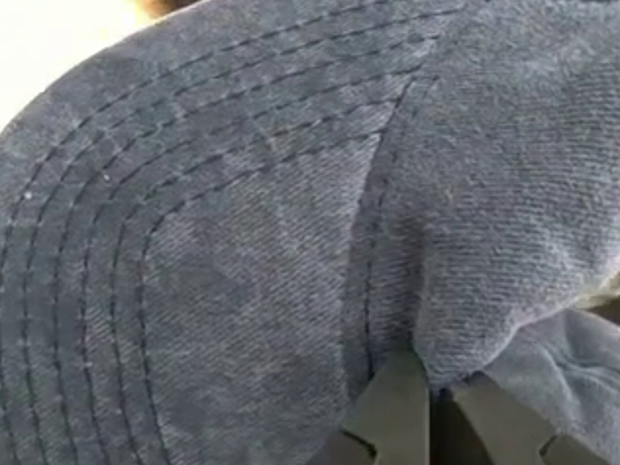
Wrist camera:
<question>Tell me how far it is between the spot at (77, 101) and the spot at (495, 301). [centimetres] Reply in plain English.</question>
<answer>The distance separating the spot at (77, 101) and the spot at (495, 301) is roughly 8.9 cm.</answer>
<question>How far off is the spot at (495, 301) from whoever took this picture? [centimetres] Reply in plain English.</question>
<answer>From the viewpoint of this photo, the spot at (495, 301) is 9.9 cm away.</answer>
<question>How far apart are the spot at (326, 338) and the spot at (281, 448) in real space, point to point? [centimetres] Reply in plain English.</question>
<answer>The real-world distance between the spot at (326, 338) and the spot at (281, 448) is approximately 2.4 cm.</answer>
